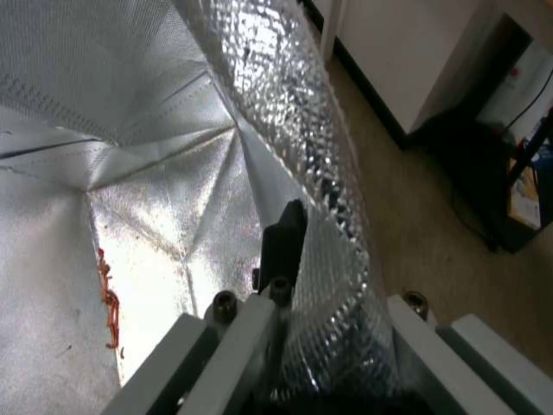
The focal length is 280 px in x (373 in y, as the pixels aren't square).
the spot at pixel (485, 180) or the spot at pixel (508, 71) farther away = the spot at pixel (485, 180)
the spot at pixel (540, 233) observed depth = 931 millimetres
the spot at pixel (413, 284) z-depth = 801 millimetres
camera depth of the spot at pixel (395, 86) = 952 millimetres
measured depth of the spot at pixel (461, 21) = 710 millimetres
